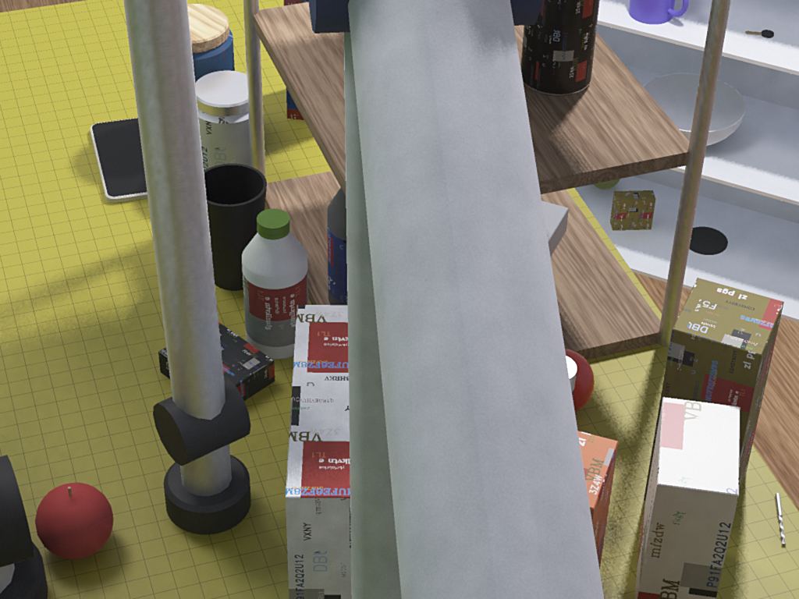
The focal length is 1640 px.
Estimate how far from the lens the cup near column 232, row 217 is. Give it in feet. Looks like 5.2 ft.
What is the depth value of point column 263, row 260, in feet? The camera is 4.9 ft from point column 263, row 260.
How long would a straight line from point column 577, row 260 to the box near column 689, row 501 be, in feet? About 1.6 ft apart.
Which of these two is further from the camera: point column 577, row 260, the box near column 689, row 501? Farther: point column 577, row 260
